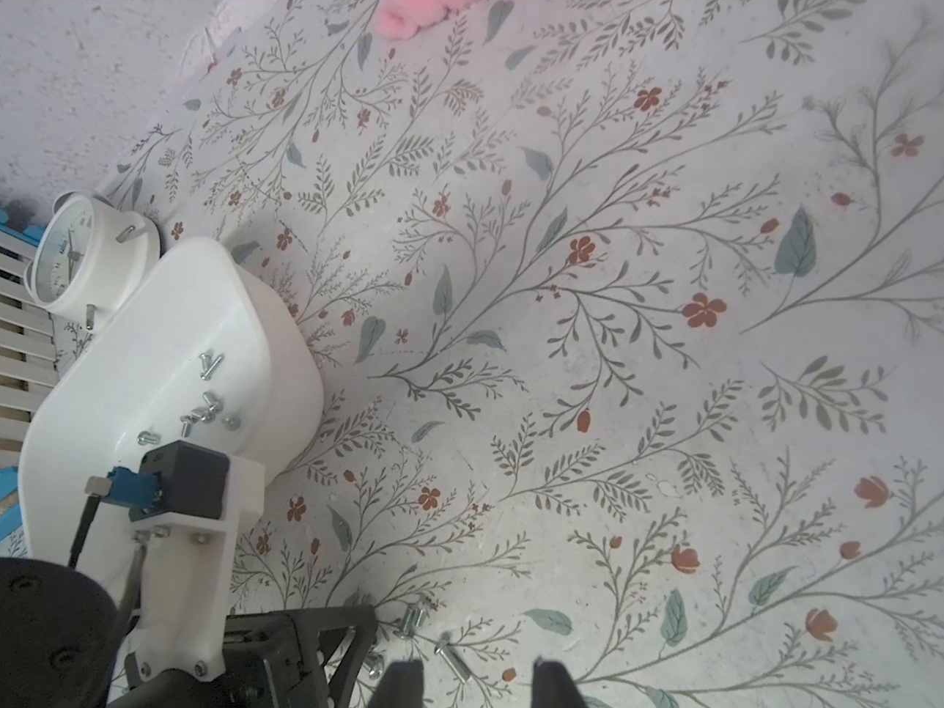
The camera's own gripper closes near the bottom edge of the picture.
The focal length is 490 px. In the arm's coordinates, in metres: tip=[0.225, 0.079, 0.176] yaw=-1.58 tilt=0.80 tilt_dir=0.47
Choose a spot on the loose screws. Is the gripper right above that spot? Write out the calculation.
Loose screws: at (455, 659)
Spot straight below the gripper: (622, 595)
Offset right in the picture ~ -0.090 m
Offset up in the picture ~ -0.036 m
Picture right, in the arm's axes = (cos(yaw), sin(yaw)) = (cos(-1.58), sin(-1.58)) = (-0.009, -1.000)
Picture up, in the arm's axes = (-sin(yaw), cos(yaw)) = (1.000, -0.009)
Move = offset right * picture right + offset up * picture up = -0.090 * (-0.009, -1.000) + (-0.036) * (1.000, -0.009) = (-0.035, 0.090) m
New position = tip + move = (0.225, 0.079) + (-0.035, 0.090) = (0.190, 0.169) m
Length of the move = sqrt((-0.035)**2 + 0.090**2) = 0.097 m
Lined up (within 0.02 m)? 0.097 >= 0.02, so no
